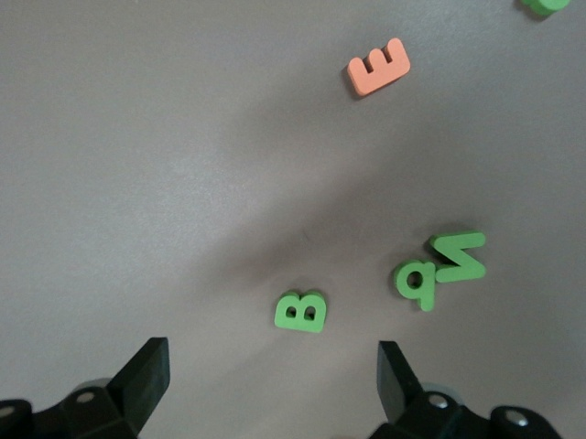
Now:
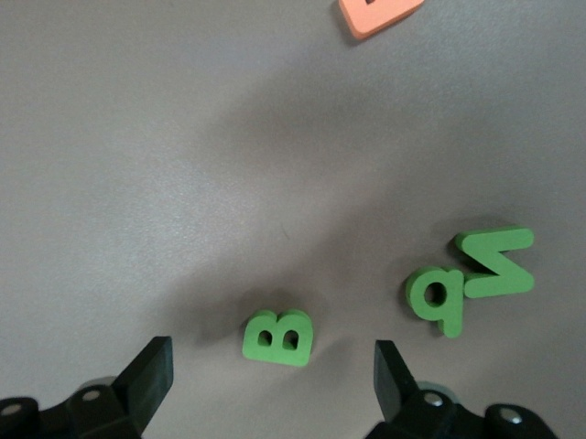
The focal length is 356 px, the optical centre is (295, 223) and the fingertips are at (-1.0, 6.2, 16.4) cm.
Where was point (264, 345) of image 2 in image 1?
[290, 317]
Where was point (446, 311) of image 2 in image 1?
[422, 292]
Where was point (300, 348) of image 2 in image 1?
[317, 319]
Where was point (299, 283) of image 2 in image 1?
[316, 271]
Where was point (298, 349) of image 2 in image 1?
[315, 320]
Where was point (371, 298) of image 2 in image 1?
[368, 282]
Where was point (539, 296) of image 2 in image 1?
[489, 281]
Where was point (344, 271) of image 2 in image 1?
[349, 261]
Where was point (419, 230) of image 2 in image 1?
[404, 233]
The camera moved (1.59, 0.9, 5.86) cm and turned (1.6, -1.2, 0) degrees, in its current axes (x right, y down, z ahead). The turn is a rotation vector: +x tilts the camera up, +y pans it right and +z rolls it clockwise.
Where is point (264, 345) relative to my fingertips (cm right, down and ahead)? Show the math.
In image 1: (290, 317)
Lens distortion: small
Without the rotation = (290, 317) rotated by (-1.6, 1.2, 0) degrees = (297, 328)
Disparity in x = 297 − 264 = 33 px
Pixels from centre = 297 − 295 = 2 px
Depth = (focal length × move right − pixels from centre × move ahead) ÷ disparity = (356 × 1.59 − 2 × 5.86) ÷ 33 = (566.04 − 11.72) ÷ 33 = 554.32 ÷ 33 = 16.8 cm
Right of the camera = (x − centre x) × depth ÷ focal length = (264 − 295) × 16.8 ÷ 356 = -1.5 cm
Down from the camera = (y − centre y) × depth ÷ focal length = (345 − 223) × 16.8 ÷ 356 = 5.8 cm
Offset = (right, down, depth) − fingertips = (-1.5, 5.8, 16.8) − (-1.0, 6.2, 16.4) = (-0.5, -0.4, 0.4) cm
Between the fingers? yes
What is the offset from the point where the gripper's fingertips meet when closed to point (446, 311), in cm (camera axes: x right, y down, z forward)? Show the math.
In image 1: (422, 292)
Lens distortion: small
Without the rotation = (422, 292) rotated by (-1.6, 1.2, 0) degrees = (431, 303)
Disparity in x = 431 − 446 = -15 px
Pixels from centre = 431 − 295 = 136 px
Depth = (focal length × move right − pixels from centre × move ahead) ÷ disparity = (356 × 1.59 − 136 × 5.86) ÷ (-15) = (566.04 − 796.96) ÷ (-15) = -230.92 ÷ (-15) = 15.4 cm
Right of the camera = (x − centre x) × depth ÷ focal length = (446 − 295) × 15.4 ÷ 356 = 6.5 cm
Down from the camera = (y − centre y) × depth ÷ focal length = (311 − 223) × 15.4 ÷ 356 = 3.8 cm
Offset = (right, down, depth) − fingertips = (6.5, 3.8, 15.4) − (-1.0, 6.2, 16.4) = (7.5, -2.4, -1.0) cm
Between the fingers? no
